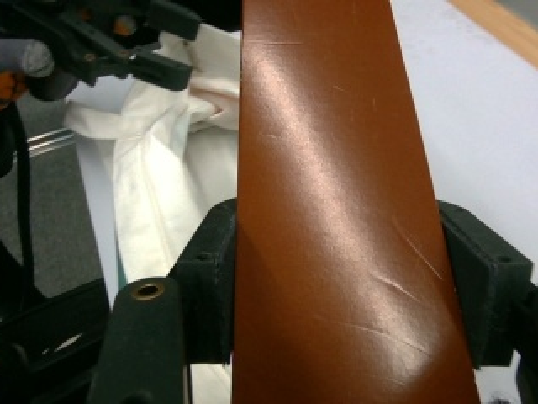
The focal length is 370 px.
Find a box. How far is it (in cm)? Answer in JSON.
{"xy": [335, 209], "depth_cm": 8.9}
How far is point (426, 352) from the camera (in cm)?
7.6
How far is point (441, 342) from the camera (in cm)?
7.7
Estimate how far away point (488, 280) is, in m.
0.071
